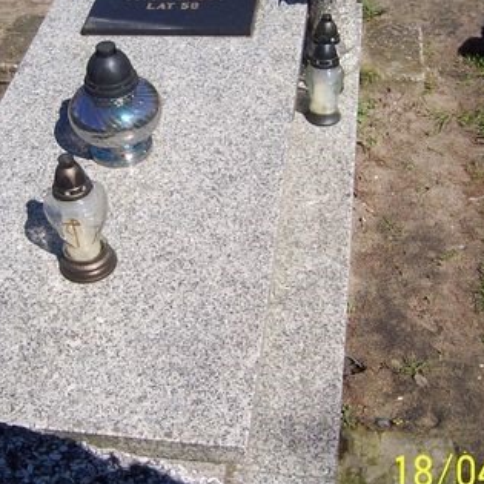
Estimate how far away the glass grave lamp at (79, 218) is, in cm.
167.6
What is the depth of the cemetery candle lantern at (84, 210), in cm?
167.6
